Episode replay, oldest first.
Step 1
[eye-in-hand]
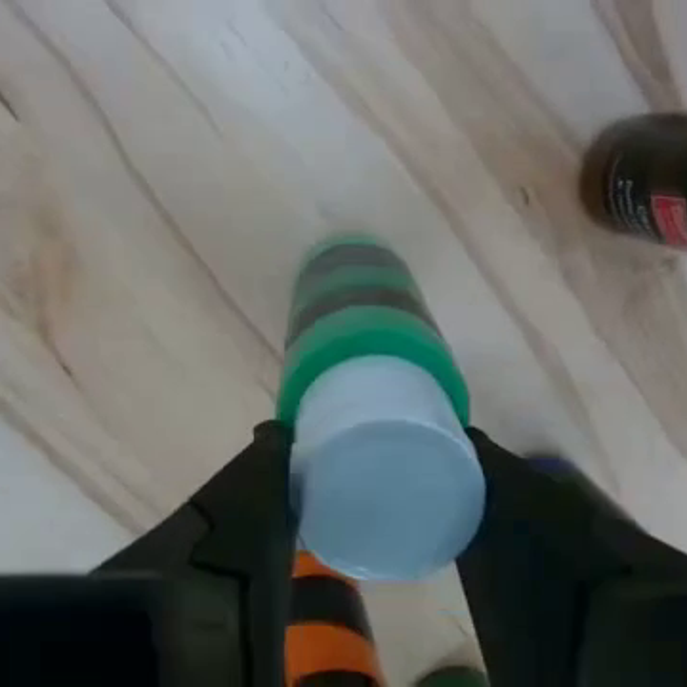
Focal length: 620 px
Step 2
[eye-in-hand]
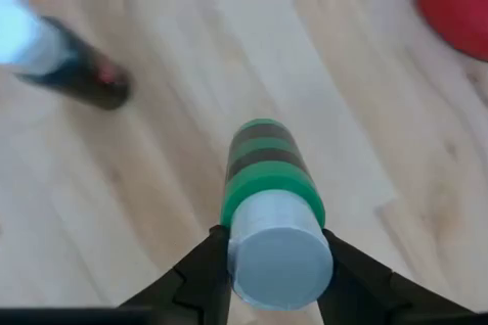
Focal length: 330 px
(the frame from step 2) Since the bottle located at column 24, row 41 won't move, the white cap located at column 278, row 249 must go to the left in the image to meet it.
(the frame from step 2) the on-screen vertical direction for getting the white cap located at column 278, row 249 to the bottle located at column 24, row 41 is up
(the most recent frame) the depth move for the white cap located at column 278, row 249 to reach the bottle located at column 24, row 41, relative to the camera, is farther
